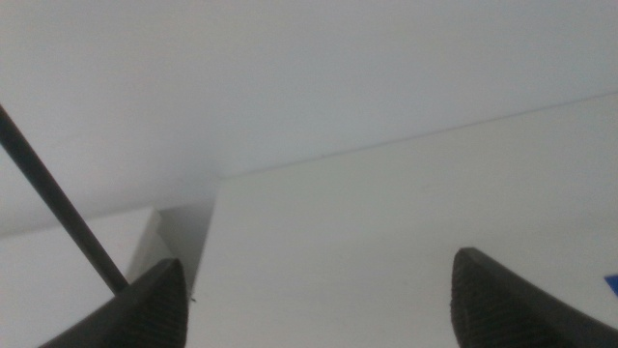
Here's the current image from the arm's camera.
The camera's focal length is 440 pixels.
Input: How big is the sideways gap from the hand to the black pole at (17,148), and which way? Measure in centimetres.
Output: Just about 26.2 cm to the left.
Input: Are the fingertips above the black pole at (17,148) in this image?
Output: No.
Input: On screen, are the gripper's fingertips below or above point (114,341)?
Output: The gripper's fingertips appear above point (114,341) in the picture.
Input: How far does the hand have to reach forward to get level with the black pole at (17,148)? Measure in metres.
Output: Roughly 0.275 m.
